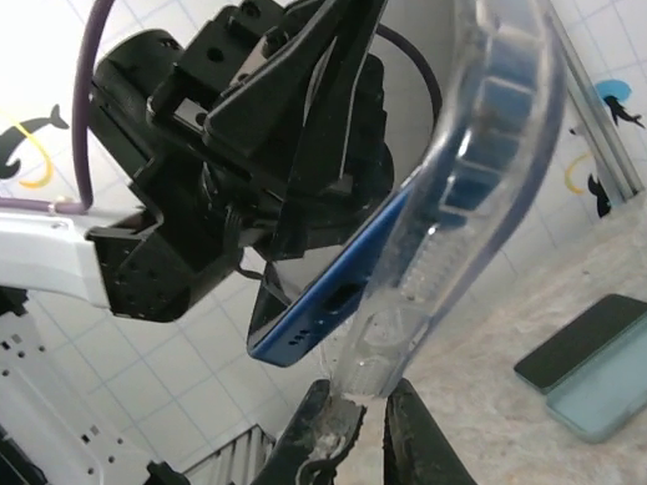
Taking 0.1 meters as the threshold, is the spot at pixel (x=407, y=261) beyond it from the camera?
No.
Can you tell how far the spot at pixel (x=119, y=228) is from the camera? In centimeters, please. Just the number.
30.9
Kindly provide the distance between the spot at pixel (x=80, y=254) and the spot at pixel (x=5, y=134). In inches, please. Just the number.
21.3
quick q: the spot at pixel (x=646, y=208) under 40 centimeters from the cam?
No.
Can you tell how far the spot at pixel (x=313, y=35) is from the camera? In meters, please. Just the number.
0.139
